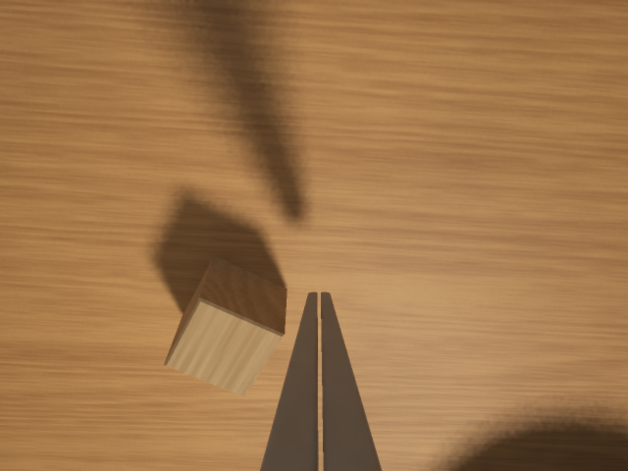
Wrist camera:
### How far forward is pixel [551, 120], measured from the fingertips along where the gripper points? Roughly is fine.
The forward distance from the fingertips along the approach axis to pixel [551, 120] is 2 cm.

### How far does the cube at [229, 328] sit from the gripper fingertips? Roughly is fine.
The distance from the fingertips to the cube at [229, 328] is 2 cm.

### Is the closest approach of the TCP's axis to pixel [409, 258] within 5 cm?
yes

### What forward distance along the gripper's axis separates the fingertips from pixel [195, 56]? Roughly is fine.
The axial distance from the jaws to pixel [195, 56] is 2 cm.

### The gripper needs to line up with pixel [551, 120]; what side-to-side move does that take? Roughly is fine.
The left/right gap between the gripper fingers and pixel [551, 120] measures 6 cm right.

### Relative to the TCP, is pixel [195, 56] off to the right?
no

